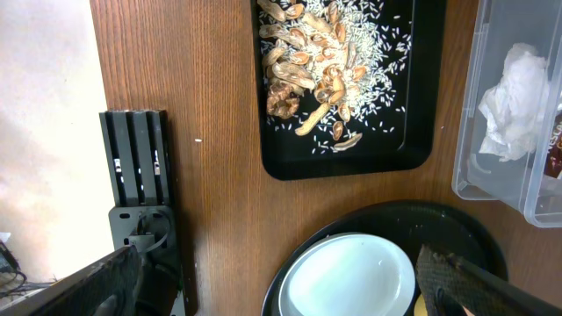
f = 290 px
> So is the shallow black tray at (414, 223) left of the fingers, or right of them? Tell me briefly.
Going by the photo, right.
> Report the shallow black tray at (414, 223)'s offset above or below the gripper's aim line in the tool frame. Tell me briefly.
The gripper should go 170 mm down.
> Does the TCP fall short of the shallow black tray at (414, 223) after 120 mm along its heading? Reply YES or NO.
YES.
